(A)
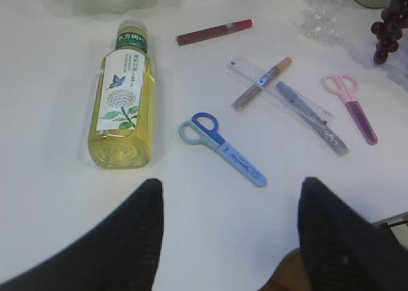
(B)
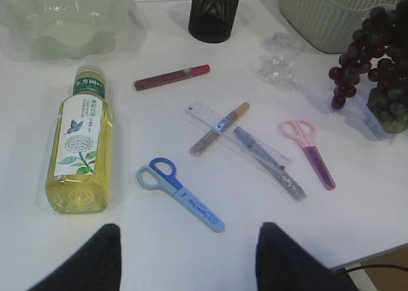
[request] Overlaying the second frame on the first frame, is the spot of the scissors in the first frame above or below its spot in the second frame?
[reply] above
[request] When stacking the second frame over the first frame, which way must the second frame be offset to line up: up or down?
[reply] up
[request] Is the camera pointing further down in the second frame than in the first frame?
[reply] no
